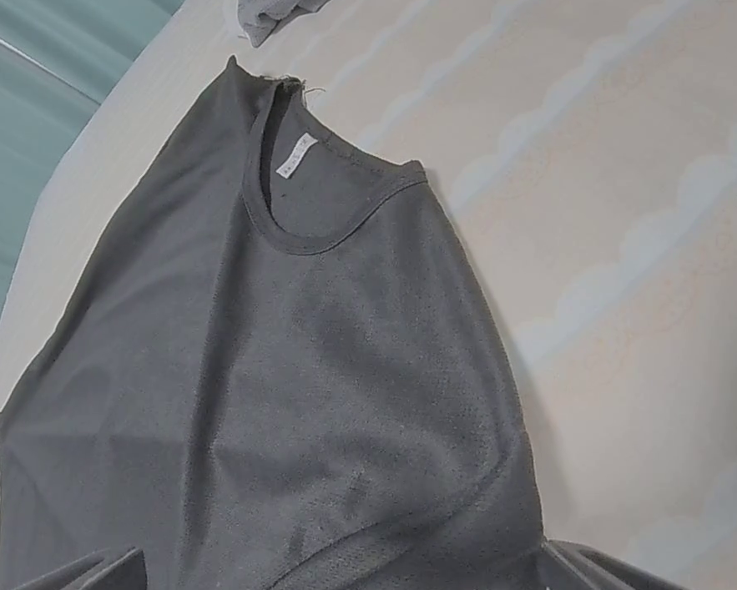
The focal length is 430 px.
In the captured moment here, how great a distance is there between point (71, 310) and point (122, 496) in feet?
0.861

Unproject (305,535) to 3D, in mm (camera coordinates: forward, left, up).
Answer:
(149, 23, -92)

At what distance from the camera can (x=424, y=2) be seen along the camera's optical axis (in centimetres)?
27.0

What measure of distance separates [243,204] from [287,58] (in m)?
0.168

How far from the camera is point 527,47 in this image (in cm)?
19.9

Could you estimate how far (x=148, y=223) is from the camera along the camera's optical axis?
14.16 inches

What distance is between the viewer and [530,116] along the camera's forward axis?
0.597ft

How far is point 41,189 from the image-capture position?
5.058 ft

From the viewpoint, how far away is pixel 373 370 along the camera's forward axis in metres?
0.170

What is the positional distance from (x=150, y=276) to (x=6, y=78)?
1623 millimetres

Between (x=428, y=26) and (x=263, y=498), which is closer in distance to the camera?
(x=263, y=498)

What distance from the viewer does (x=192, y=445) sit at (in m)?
0.203

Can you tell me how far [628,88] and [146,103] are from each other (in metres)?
0.737

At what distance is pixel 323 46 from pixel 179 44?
586 mm

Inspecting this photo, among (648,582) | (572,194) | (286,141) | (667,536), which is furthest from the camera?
(286,141)

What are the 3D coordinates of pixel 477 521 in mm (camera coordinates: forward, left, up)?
(119, -34, -68)

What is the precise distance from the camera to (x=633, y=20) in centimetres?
16.8

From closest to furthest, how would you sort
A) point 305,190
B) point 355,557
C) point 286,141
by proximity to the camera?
point 355,557 → point 305,190 → point 286,141

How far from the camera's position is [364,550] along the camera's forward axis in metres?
0.132

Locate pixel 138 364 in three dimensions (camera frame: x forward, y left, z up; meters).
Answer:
(0.282, 0.166, -0.048)

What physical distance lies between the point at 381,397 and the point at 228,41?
537 mm

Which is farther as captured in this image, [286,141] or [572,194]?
[286,141]

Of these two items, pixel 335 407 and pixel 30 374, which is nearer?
pixel 335 407
